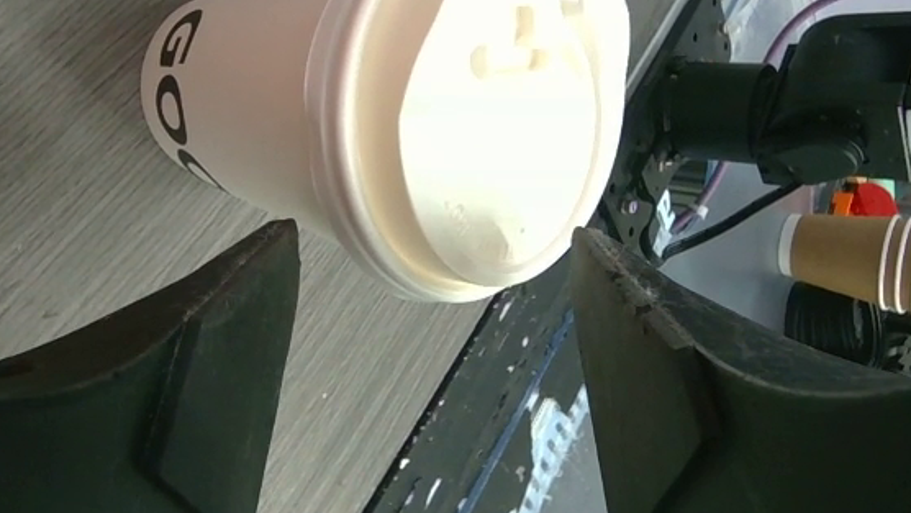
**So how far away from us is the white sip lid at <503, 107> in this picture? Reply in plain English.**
It's about 14.9 cm away.

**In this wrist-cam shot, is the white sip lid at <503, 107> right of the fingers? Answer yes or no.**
yes

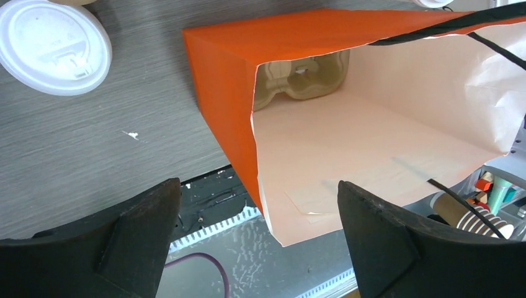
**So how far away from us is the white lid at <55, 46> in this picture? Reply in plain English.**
It's about 26.3 cm away.

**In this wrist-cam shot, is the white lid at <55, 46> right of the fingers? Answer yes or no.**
no

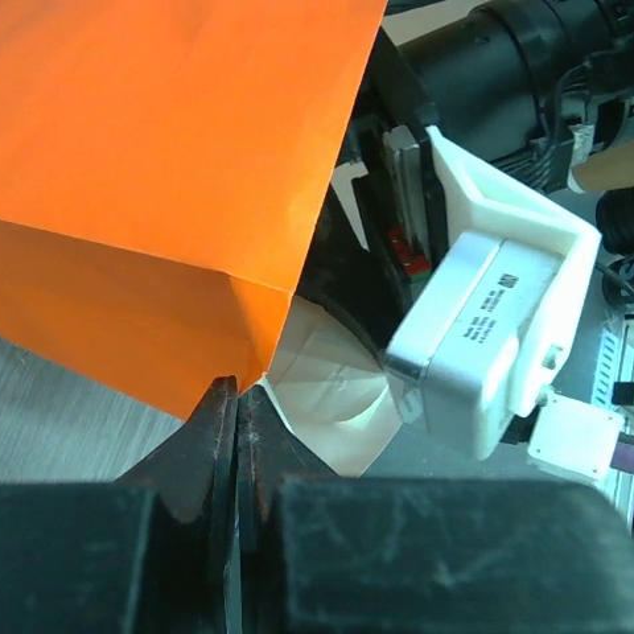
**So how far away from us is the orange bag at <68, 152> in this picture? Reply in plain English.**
It's about 14.9 cm away.

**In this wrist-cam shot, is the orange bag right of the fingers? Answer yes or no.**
no

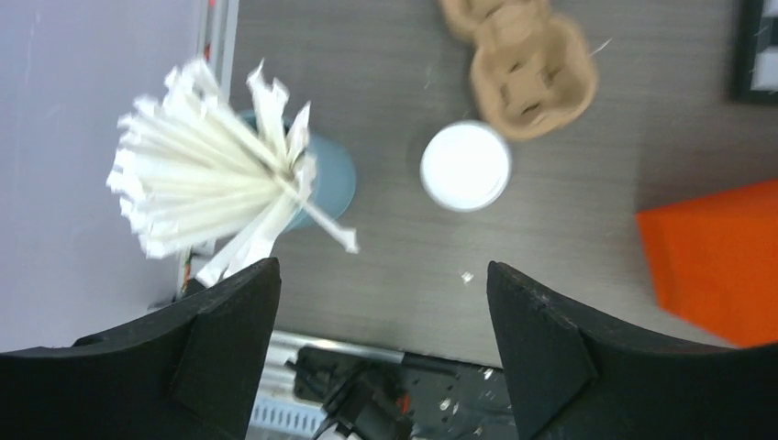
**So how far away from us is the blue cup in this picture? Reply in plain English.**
It's about 39.5 cm away.

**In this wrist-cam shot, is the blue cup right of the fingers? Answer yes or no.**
no

